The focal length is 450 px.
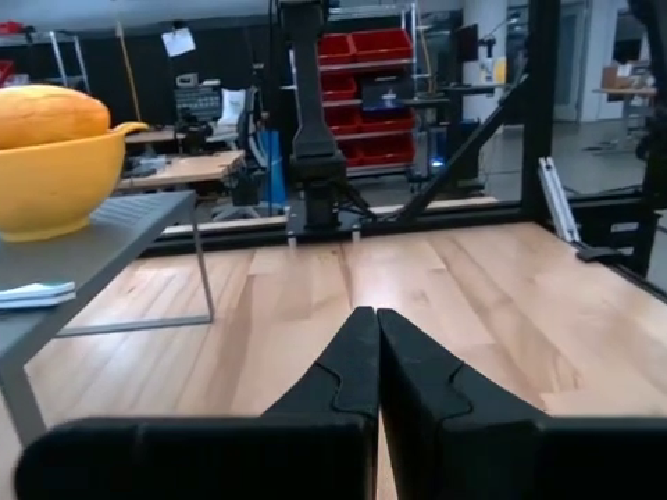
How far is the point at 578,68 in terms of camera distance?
16.843 feet

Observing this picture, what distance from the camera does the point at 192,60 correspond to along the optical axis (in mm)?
4693

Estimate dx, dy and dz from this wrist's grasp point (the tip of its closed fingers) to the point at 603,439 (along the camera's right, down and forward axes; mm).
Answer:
(10, -6, -76)

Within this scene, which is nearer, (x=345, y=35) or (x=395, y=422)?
(x=395, y=422)

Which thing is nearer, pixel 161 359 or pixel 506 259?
pixel 161 359

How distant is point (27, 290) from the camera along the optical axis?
225 millimetres

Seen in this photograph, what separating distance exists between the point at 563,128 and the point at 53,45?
5.624 metres

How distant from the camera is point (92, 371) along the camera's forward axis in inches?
17.57

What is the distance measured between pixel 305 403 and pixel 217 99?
5128mm

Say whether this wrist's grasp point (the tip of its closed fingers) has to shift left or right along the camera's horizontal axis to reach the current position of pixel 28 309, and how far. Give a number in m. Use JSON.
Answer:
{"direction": "left", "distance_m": 0.165}

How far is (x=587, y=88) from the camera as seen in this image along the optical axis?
16.855ft

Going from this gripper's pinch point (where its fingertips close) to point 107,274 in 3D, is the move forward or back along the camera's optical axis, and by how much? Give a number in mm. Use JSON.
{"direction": "forward", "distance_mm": 171}

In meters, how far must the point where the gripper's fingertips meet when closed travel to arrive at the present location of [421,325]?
0.381

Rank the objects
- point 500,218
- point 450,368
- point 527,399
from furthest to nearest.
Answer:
1. point 500,218
2. point 527,399
3. point 450,368

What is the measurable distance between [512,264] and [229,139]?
312.9 centimetres

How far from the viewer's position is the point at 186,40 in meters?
4.620

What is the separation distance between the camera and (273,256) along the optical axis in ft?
2.350

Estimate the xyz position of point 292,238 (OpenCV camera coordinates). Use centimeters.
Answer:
(-6.9, -2.0, 75.9)

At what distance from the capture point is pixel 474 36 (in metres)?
3.896

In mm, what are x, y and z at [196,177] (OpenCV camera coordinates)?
(-601, -321, 1981)

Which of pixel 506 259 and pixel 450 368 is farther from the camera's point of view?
pixel 506 259

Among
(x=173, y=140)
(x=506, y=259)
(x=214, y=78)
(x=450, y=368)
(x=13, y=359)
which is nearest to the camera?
(x=450, y=368)

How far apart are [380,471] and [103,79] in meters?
5.377

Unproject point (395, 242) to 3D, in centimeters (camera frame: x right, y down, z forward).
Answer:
(10.1, -1.2, 73.2)

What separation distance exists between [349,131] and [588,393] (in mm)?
4488

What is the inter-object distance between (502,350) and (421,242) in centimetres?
31.8

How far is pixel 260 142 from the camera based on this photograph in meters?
4.142
